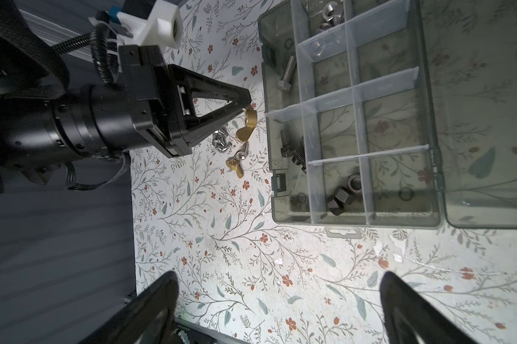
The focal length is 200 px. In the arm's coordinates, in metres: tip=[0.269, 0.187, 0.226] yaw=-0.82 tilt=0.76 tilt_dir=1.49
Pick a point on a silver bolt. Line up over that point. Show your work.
Silver bolt: pixel (287, 73)
Going straight down, the gripper lands at: (357, 221)
Gap right in the image ≈ -0.103 m
Gap up in the image ≈ 0.203 m
Image right, in the arm's axes = (cos(yaw), sin(yaw)) = (cos(-0.82), sin(-0.82)) = (0.682, -0.731)
Image up, in the arm's axes = (-sin(yaw), cos(yaw)) = (0.731, 0.682)
Move = gap right × image right + gap up × image up = -0.103 × (0.682, -0.731) + 0.203 × (0.731, 0.682) = (0.078, 0.214) m
Target = tip + move = (0.269, 0.187) + (0.078, 0.214) = (0.347, 0.401) m
Distance to move = √(0.078² + 0.214²) = 0.228 m
Lined up before the move (within 0.02 m)? 0.228 ≥ 0.02, so no
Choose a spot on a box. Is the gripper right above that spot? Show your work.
Box: pixel (266, 68)
Going straight down, the gripper lands at: (357, 221)
Gap right in the image ≈ -0.124 m
Gap up in the image ≈ 0.204 m
Image right, in the arm's axes = (cos(yaw), sin(yaw)) = (cos(-0.82), sin(-0.82)) = (0.682, -0.731)
Image up, in the arm's axes = (-sin(yaw), cos(yaw)) = (0.731, 0.682)
Move = gap right × image right + gap up × image up = -0.124 × (0.682, -0.731) + 0.204 × (0.731, 0.682) = (0.065, 0.230) m
Target = tip + move = (0.269, 0.187) + (0.065, 0.230) = (0.334, 0.417) m
Distance to move = √(0.065² + 0.230²) = 0.239 m
Lined up (within 0.02 m)? 0.239 ≥ 0.02, so no
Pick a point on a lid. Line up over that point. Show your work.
Lid: pixel (502, 115)
Going straight down, the gripper lands at: (357, 221)
Gap right in the image ≈ 0.136 m
Gap up in the image ≈ 0.107 m
Image right, in the arm's axes = (cos(yaw), sin(yaw)) = (cos(-0.82), sin(-0.82)) = (0.682, -0.731)
Image up, in the arm's axes = (-sin(yaw), cos(yaw)) = (0.731, 0.682)
Move = gap right × image right + gap up × image up = 0.136 × (0.682, -0.731) + 0.107 × (0.731, 0.682) = (0.171, -0.026) m
Target = tip + move = (0.269, 0.187) + (0.171, -0.026) = (0.440, 0.161) m
Distance to move = √(0.171² + (-0.026)²) = 0.173 m
Lined up before the move (within 0.02 m)? 0.173 ≥ 0.02, so no
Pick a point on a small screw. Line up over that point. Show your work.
Small screw: pixel (242, 151)
Going straight down, the gripper lands at: (357, 221)
Gap right in the image ≈ -0.206 m
Gap up in the image ≈ 0.095 m
Image right, in the arm's axes = (cos(yaw), sin(yaw)) = (cos(-0.82), sin(-0.82)) = (0.682, -0.731)
Image up, in the arm's axes = (-sin(yaw), cos(yaw)) = (0.731, 0.682)
Move = gap right × image right + gap up × image up = -0.206 × (0.682, -0.731) + 0.095 × (0.731, 0.682) = (-0.071, 0.215) m
Target = tip + move = (0.269, 0.187) + (-0.071, 0.215) = (0.198, 0.402) m
Distance to move = √((-0.071)² + 0.215²) = 0.226 m
Lined up before the move (within 0.02 m)? 0.226 ≥ 0.02, so no
